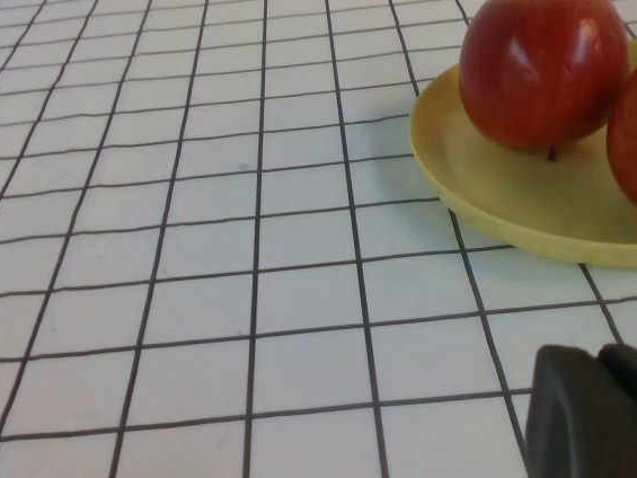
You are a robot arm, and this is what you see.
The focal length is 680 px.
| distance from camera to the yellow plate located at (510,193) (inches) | 13 |
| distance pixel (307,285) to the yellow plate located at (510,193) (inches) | 4 |
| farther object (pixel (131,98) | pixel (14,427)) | pixel (131,98) |
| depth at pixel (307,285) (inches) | 12 |
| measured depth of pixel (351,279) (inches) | 12 |
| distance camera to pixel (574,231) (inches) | 12 |
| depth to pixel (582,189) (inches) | 13 |
